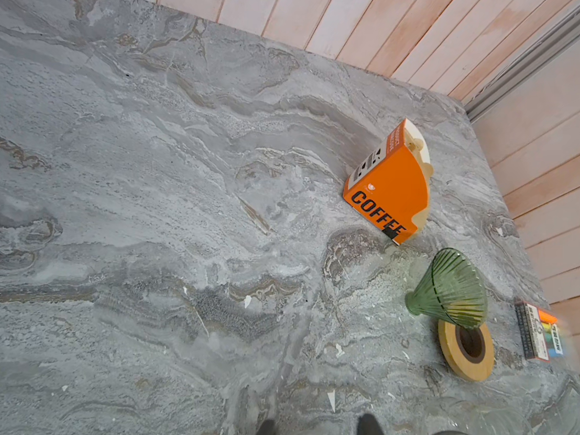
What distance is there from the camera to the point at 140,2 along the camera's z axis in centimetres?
46.5

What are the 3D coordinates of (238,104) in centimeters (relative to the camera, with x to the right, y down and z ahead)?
(-6.5, -13.5, 47.2)

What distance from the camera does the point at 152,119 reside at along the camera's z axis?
0.404 m

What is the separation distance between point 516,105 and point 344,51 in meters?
0.441

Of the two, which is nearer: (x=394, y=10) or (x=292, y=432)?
(x=292, y=432)

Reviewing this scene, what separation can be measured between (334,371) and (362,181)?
0.732 feet

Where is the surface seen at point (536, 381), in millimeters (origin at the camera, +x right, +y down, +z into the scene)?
(404, 251, 534)

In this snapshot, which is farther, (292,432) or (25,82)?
(25,82)

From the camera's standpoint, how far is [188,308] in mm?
337

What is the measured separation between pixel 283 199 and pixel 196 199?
0.348 feet

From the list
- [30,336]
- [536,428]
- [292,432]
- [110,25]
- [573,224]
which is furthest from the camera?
[573,224]

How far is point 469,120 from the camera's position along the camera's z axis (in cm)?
79.7

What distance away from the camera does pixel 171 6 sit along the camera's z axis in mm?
487

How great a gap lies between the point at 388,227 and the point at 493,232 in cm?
30.1

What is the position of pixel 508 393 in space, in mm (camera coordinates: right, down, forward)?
(327, 246, 490)

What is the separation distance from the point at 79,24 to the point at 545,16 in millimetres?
775

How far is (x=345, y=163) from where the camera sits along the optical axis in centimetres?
52.6

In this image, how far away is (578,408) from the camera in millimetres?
560

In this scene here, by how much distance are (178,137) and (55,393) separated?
252 millimetres

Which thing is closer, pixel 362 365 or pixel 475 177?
pixel 362 365

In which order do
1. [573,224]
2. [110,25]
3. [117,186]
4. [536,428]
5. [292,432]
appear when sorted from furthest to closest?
1. [573,224]
2. [536,428]
3. [110,25]
4. [117,186]
5. [292,432]

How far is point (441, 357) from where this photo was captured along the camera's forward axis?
45.9 centimetres

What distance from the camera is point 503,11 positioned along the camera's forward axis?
62.2cm
